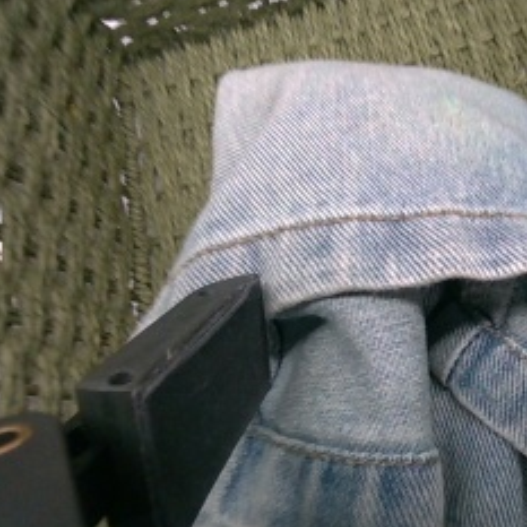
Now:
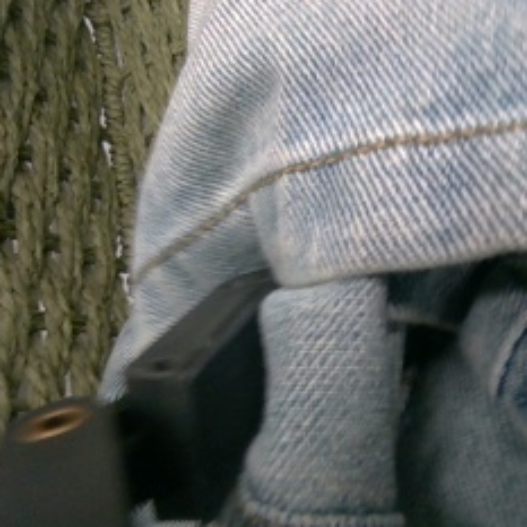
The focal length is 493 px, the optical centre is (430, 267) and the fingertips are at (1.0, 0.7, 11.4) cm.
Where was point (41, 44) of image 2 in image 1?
[86, 122]
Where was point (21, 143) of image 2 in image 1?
[71, 199]
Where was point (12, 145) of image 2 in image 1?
[66, 201]
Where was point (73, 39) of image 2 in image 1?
[106, 117]
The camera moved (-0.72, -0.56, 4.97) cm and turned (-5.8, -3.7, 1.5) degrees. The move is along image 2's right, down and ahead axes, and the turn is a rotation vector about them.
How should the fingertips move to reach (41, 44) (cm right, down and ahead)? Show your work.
Match in image 1: (86, 122)
Lens distortion: small
Corrected for the turn = (86, 122) rotated by (5.8, 3.7, -1.5) degrees = (117, 82)
Shift in x = 117 - 41 = 76 px
Pixels from centre = 117 - 430 = -313 px
Depth = (focal length · move right - pixels from centre · move ahead) / shift = (493 · (-0.72) - (-313) · 4.97) / 76 = (-354.96 - (-1555.61)) / 76 = 1200.65 / 76 = 15.8 cm
Right of the camera ≈ -12.6 cm
Down from the camera ≈ -7.3 cm
Offset = (right, down, depth) - fingertips = (-12.6, -7.3, 15.8) - (1.0, 0.7, 11.4) = (-13.6, -8.0, 4.4) cm
Would closing now pinch that exact spot? no
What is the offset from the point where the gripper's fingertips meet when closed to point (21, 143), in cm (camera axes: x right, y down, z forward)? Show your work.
Match in image 1: (71, 199)
Lens distortion: small
Corrected for the turn = (71, 199) rotated by (5.8, 3.7, -1.5) degrees = (110, 160)
Shift in x = 110 - 21 = 89 px
Pixels from centre = 110 - 430 = -320 px
Depth = (focal length · move right - pixels from centre · move ahead) / shift = (493 · (-0.72) - (-320) · 4.97) / 89 = (-354.96 - (-1590.4)) / 89 = 1235.44 / 89 = 13.9 cm
Right of the camera ≈ -11.7 cm
Down from the camera ≈ -3.5 cm
Offset = (right, down, depth) - fingertips = (-11.7, -3.5, 13.9) - (1.0, 0.7, 11.4) = (-12.7, -4.2, 2.5) cm
Would closing now pinch that exact spot? no
